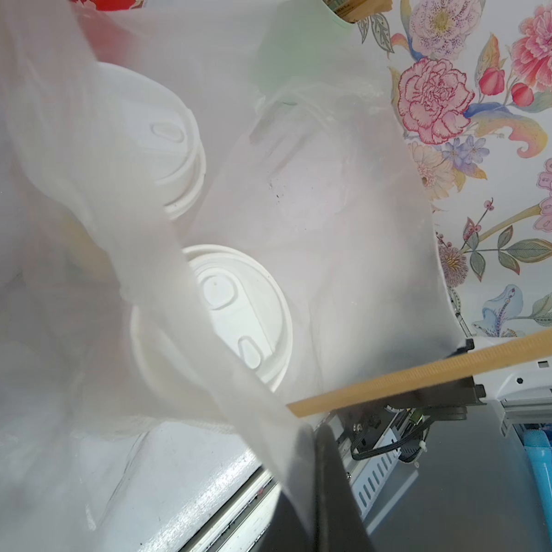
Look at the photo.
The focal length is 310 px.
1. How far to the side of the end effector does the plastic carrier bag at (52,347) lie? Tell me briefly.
Maybe 21.4 cm to the left.
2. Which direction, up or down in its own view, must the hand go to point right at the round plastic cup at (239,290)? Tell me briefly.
Up from the camera's view.
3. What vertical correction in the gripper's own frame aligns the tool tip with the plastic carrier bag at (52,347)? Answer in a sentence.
The gripper should go 7.9 cm down.
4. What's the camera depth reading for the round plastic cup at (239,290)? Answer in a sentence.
It's 15.1 cm away.
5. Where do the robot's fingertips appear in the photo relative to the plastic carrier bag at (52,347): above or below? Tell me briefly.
In the photo, the robot's fingertips are below the plastic carrier bag at (52,347).
